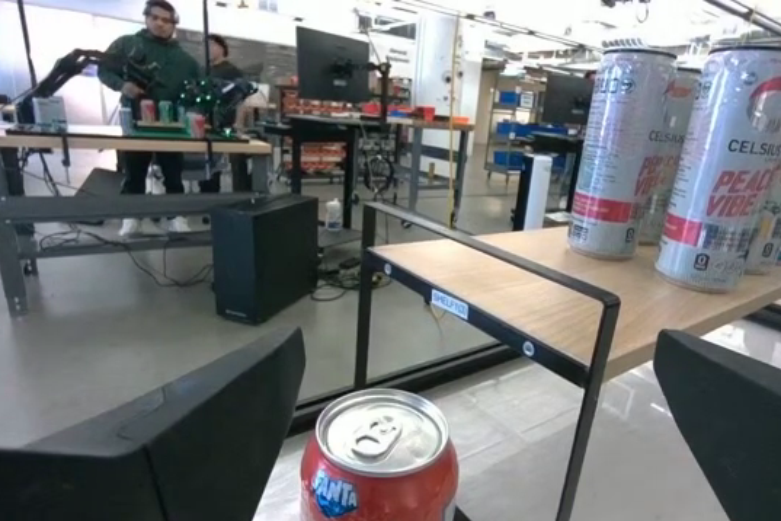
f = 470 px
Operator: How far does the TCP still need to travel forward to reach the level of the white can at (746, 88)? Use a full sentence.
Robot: In the gripper's forward direction, the gap from the tips to the white can at (746, 88) measures 21.7 centimetres.
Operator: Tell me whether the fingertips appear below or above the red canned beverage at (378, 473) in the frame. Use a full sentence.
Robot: The fingertips appear above the red canned beverage at (378, 473) in the frame.
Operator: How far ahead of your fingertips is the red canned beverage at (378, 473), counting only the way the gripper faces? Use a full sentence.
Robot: Along where the gripper points, the separation between its tips and the red canned beverage at (378, 473) is 3.7 centimetres.
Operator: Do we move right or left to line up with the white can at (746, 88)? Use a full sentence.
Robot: Compared with the jaws, the white can at (746, 88) is off to the right.
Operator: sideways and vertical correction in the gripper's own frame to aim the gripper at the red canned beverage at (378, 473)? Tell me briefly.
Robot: It's 3.2 centimetres left and 7.2 centimetres down.
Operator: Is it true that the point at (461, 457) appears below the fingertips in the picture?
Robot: Yes.
